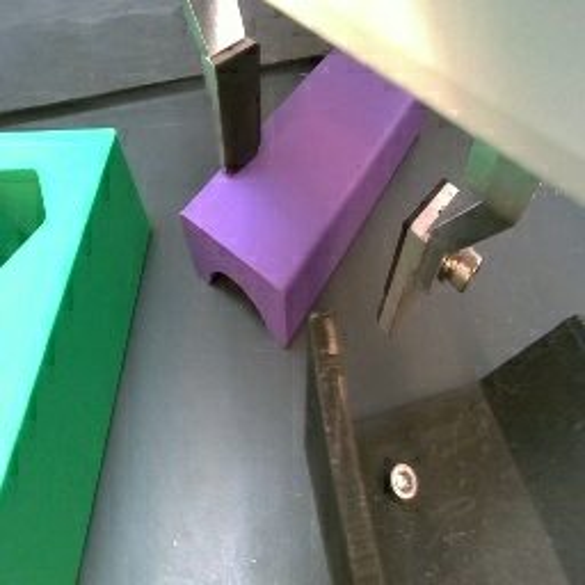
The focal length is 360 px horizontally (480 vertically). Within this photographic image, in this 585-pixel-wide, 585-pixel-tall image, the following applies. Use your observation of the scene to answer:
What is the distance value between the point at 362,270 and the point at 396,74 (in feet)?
0.391

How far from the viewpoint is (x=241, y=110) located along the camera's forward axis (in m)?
0.161

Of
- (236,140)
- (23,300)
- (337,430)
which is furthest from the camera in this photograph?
(236,140)

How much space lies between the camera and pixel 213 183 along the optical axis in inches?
6.55

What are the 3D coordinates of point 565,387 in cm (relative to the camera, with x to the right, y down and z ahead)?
(10.1, 2.5, 12.7)

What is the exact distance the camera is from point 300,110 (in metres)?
0.189

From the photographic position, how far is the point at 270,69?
266 mm

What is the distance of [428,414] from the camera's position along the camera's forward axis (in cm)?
14.5

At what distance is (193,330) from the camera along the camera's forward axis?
174mm

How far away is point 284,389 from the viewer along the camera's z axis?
0.159 m

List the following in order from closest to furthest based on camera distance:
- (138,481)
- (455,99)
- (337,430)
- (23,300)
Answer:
(455,99), (337,430), (23,300), (138,481)

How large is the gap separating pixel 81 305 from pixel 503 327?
0.607 ft

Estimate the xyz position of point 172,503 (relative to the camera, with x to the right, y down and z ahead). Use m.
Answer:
(-0.044, 0.062, 0.140)

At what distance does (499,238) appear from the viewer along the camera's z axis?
0.635 ft

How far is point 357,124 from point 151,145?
13.7 centimetres

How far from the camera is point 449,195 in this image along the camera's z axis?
106 millimetres

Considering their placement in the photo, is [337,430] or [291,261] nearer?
[337,430]

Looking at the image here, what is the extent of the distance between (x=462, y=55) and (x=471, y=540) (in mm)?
120

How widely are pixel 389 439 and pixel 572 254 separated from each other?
133 mm

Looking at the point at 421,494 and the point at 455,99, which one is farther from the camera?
the point at 421,494

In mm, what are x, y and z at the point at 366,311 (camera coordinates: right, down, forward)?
(40, 6, 176)

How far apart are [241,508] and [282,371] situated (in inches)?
1.83

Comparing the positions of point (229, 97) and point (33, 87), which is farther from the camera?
point (33, 87)
